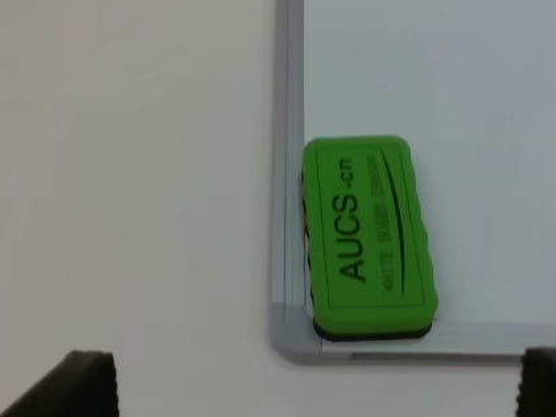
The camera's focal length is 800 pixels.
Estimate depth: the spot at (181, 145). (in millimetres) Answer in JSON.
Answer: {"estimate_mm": 458}
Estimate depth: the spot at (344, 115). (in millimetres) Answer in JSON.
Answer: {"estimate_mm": 468}
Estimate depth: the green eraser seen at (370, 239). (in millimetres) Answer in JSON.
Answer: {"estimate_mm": 396}
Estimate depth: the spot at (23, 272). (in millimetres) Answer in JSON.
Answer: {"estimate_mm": 416}
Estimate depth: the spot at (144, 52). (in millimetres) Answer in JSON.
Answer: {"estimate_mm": 497}
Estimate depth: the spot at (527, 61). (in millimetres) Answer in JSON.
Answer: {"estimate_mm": 493}
